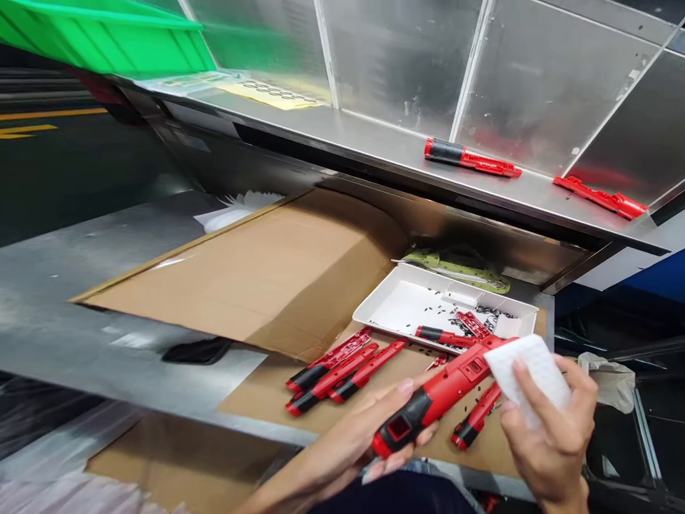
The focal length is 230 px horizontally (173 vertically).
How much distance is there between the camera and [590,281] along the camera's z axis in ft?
1.389

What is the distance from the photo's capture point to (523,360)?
0.171m

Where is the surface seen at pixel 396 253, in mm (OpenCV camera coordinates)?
(135, -12, 703)

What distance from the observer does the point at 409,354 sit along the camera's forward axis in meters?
0.508

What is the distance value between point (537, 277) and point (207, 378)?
76.4 centimetres

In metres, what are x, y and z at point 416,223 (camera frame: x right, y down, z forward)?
(0.181, -0.126, 0.662)

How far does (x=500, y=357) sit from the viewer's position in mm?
178

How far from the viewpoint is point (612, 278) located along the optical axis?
0.382 m

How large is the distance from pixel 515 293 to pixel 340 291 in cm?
47.4

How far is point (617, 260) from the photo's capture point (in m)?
0.334

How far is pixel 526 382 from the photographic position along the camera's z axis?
0.519 ft

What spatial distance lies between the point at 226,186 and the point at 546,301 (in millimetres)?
1013

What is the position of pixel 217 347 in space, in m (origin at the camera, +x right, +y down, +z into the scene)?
(-0.197, 0.217, 0.603)

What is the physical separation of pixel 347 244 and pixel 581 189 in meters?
0.489

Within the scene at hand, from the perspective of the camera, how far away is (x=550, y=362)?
0.522 ft

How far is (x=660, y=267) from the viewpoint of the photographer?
288mm
